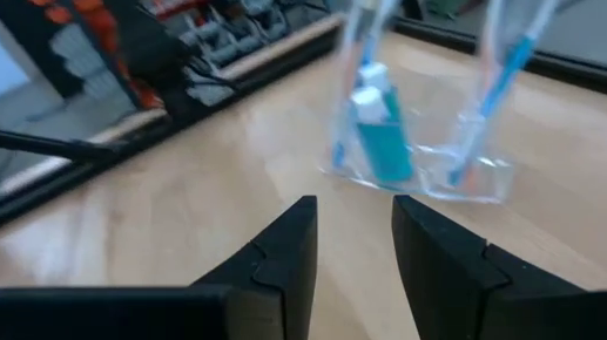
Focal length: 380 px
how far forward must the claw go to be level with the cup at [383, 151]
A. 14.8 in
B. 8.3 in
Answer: B
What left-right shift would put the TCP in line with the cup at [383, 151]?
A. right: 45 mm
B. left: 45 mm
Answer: A
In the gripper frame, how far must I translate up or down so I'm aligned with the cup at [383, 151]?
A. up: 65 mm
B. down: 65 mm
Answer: B
